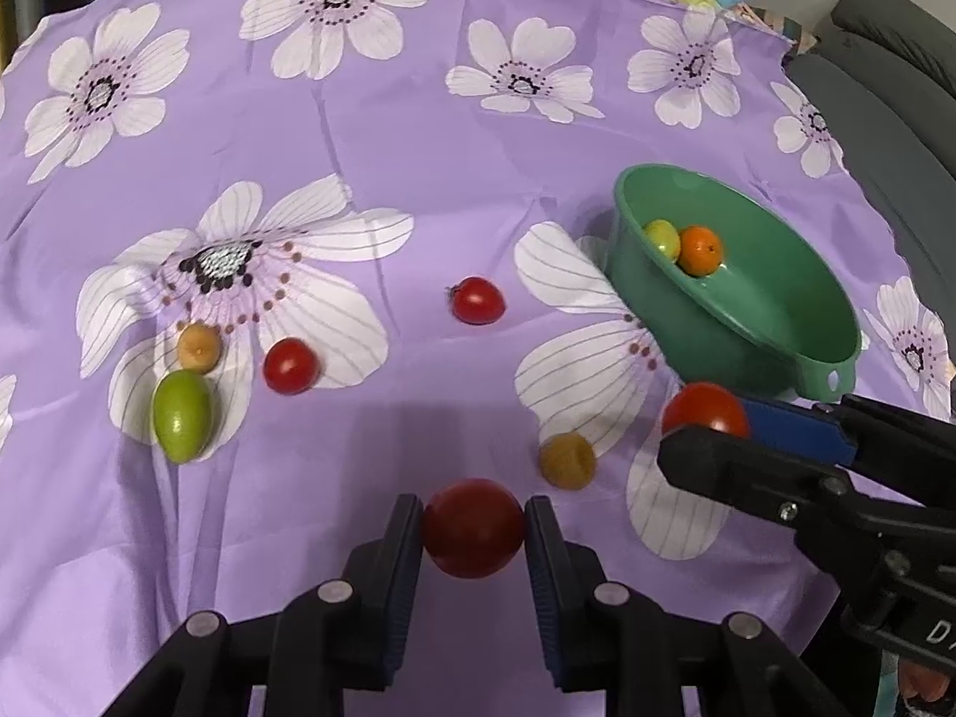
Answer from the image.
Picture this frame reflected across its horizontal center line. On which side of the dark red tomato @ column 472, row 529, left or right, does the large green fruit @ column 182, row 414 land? left
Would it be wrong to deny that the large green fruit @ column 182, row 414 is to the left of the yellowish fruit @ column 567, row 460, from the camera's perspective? yes
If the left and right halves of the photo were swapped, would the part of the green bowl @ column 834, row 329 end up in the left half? yes
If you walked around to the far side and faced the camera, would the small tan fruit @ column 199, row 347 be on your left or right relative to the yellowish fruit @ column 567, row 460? right
